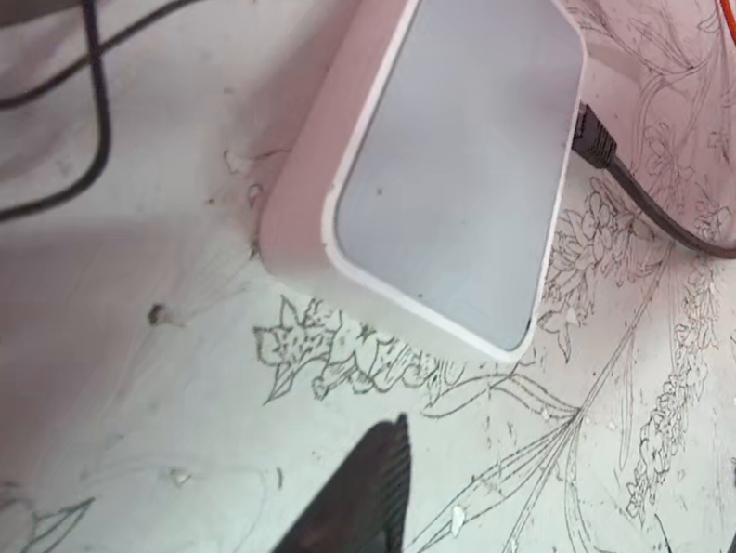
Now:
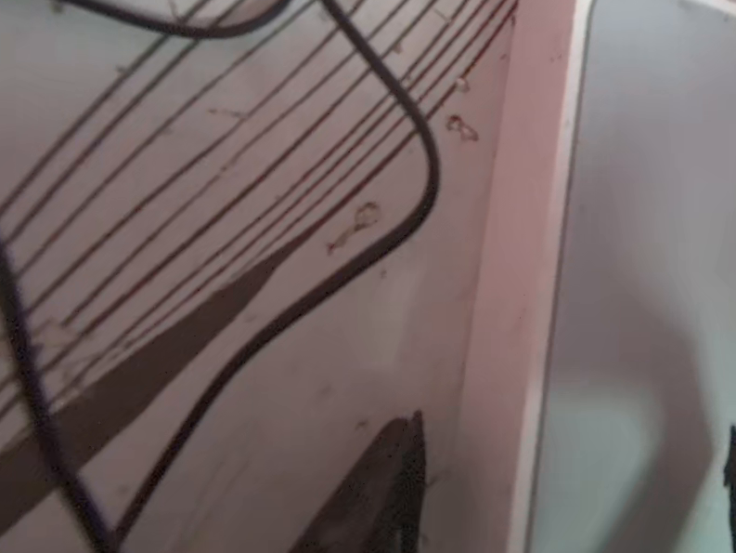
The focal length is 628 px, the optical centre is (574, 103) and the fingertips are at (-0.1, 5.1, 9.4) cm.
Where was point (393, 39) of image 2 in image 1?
out of view
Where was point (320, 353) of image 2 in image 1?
[204, 30]
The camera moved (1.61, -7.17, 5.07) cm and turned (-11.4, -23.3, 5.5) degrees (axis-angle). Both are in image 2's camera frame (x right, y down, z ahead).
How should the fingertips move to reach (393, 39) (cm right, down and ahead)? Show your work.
Same point in image 1: out of view, so can't triangulate
Depth by eye ≈ 10.4 cm
Right of the camera = (x - centre x) * depth / focal length = (393 - 574) * 10.4 / 628 = -3.0 cm
Down from the camera = (y - centre y) * depth / focal length = (39 - 103) * 10.4 / 628 = -1.1 cm
Offset = (right, down, depth) - fingertips = (-3.0, -1.1, 10.4) - (-0.1, 5.1, 9.4) = (-2.9, -6.2, 1.0) cm
Would the fingertips close on that exact spot? no
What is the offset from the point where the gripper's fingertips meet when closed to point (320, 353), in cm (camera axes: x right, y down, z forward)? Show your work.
Same point in image 1: (204, 30)
Lens distortion: small
Without the rotation = (204, 30) rotated by (11.4, 23.3, -5.5) degrees = (478, -62)
Parallax in y = -62 - 353 = -415 px
Pixels from centre = -62 - 103 = -165 px
Depth = (focal length * move down - pixels from centre * move ahead) / parallax = (628 * (-7.17) - (-165) * 5.07) / (-415) = (-4502.76 - (-836.55)) / (-415) = -3666.21 / (-415) = 8.8 cm
Right of the camera ≈ -3.6 cm
Down from the camera ≈ 3.3 cm
Offset = (right, down, depth) - fingertips = (-3.6, 3.3, 8.8) - (-0.1, 5.1, 9.4) = (-3.5, -1.8, -0.6) cm
Would the fingertips close on that exact spot? no
